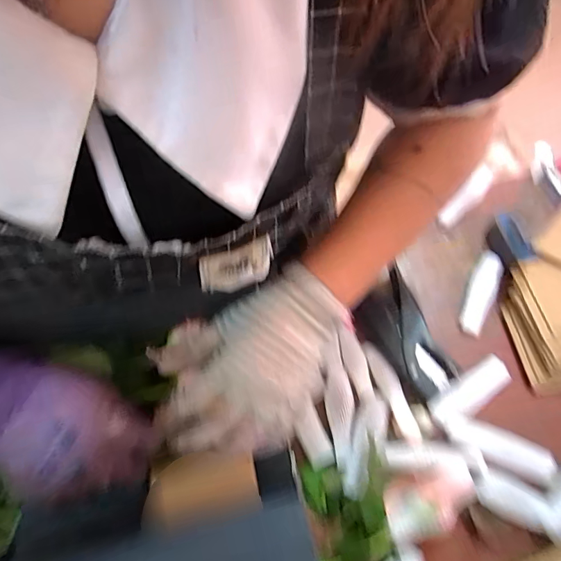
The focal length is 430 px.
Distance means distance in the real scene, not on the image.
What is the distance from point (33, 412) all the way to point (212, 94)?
21.7 cm

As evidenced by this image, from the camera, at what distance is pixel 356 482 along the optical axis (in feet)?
1.216

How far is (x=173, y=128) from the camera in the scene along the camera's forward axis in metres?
0.179

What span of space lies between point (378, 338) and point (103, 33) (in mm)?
351

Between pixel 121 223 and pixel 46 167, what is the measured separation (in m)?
0.043

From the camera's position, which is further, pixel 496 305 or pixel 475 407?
pixel 496 305

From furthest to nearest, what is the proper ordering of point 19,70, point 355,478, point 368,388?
point 368,388, point 355,478, point 19,70

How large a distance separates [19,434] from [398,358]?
0.316 m

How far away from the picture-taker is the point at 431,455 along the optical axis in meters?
0.371

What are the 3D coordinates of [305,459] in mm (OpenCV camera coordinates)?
(23, 160, 383)

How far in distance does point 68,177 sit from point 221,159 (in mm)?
65

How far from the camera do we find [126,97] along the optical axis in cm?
17.1

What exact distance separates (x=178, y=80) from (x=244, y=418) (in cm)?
21.1

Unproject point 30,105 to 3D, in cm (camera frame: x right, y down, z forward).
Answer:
(-9.1, -6.4, 15.6)

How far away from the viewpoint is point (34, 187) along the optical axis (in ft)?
0.580

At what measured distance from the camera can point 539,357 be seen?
0.413 m

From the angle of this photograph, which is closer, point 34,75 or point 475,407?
point 34,75

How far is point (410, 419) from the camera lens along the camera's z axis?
0.392m

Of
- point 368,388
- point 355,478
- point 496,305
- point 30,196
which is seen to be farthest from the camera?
point 496,305

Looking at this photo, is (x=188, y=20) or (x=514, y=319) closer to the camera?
(x=188, y=20)

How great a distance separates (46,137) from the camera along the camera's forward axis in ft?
0.539

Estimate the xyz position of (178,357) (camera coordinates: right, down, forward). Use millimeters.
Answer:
(-76, 57, 318)

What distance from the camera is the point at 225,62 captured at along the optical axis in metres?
0.168
